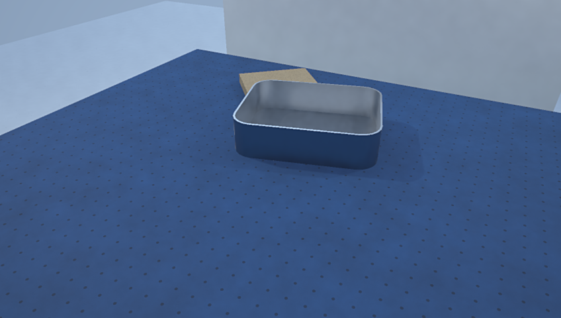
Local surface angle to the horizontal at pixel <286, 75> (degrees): 0
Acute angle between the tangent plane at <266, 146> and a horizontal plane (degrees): 90
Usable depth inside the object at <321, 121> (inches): 2.5
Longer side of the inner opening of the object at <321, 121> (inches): 9.9
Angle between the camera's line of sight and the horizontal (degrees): 32
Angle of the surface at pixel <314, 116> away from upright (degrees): 90
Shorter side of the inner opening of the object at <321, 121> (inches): 7.8
